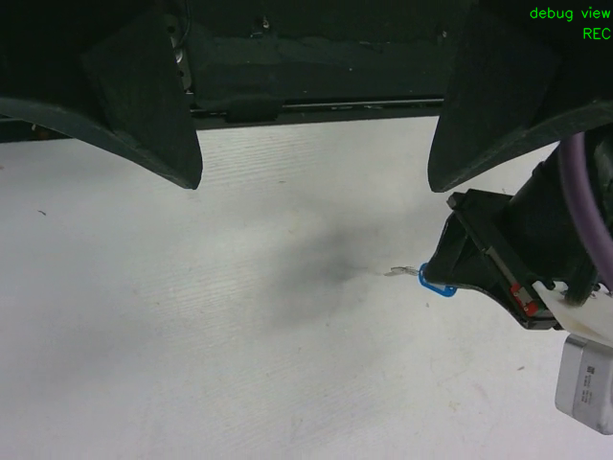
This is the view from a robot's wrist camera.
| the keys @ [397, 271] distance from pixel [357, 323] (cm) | 7.5 |
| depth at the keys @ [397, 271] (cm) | 42.1 |
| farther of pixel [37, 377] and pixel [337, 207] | pixel [337, 207] |
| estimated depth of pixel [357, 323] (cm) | 39.5 |
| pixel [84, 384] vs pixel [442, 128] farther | pixel [84, 384] |
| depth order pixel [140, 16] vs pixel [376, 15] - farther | pixel [376, 15] |
